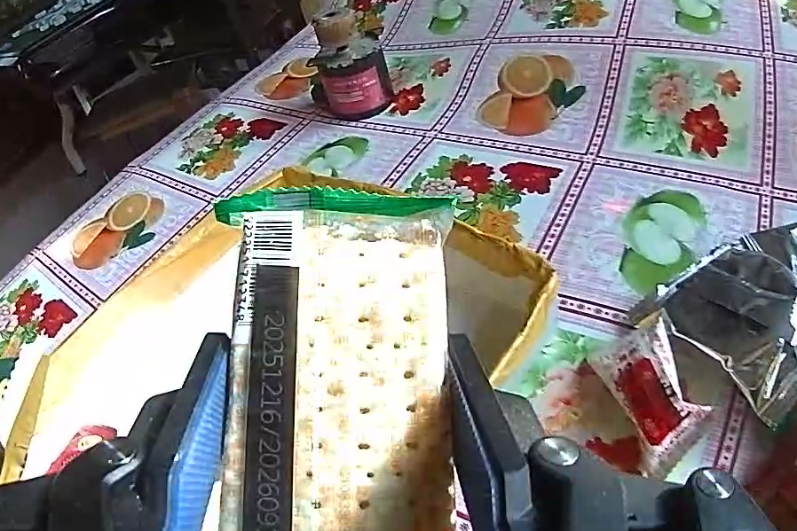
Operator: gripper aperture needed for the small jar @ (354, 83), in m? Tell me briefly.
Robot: Side to side, the width of the small jar @ (354, 83) is about 0.056m.
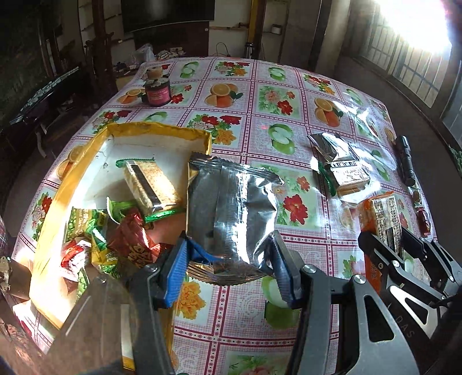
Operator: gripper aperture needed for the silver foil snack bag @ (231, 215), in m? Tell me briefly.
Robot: Side to side, the width of the silver foil snack bag @ (231, 215) is about 0.054m.
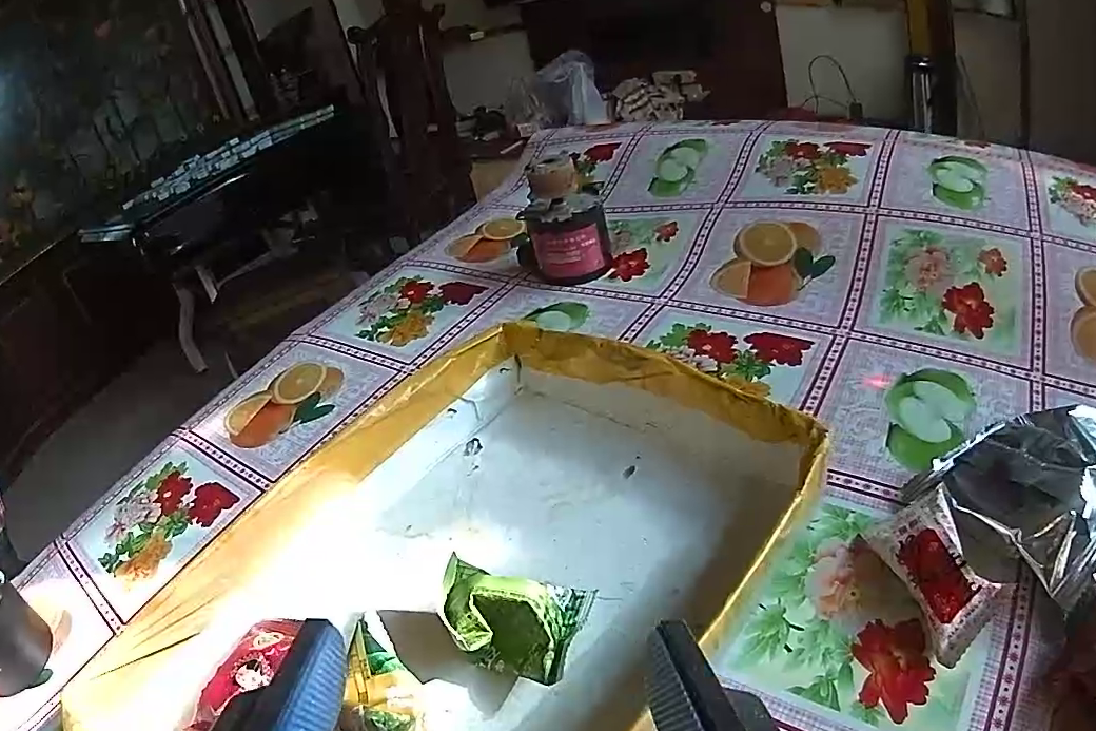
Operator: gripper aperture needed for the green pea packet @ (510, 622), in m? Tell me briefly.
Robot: Side to side, the width of the green pea packet @ (510, 622) is about 0.049m.
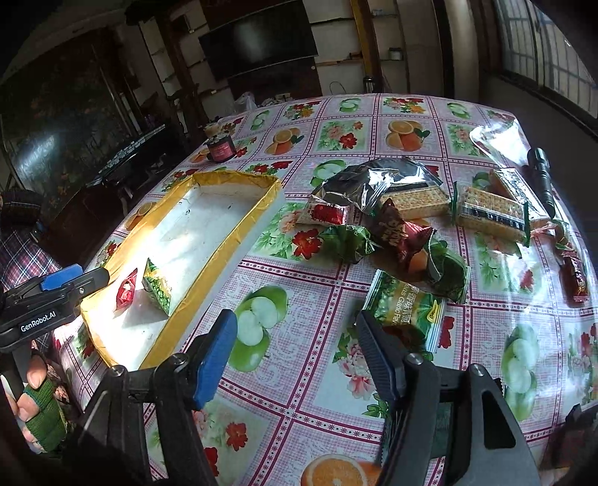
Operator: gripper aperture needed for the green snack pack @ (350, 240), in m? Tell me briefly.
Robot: Side to side, the width of the green snack pack @ (350, 240) is about 0.038m.
